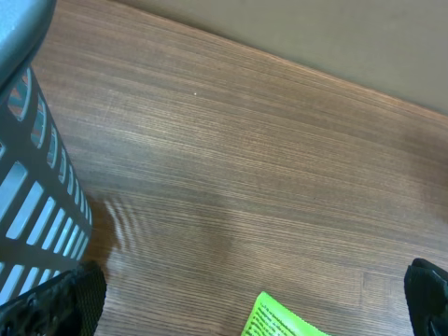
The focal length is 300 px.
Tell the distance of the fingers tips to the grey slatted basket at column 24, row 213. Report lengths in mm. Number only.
120
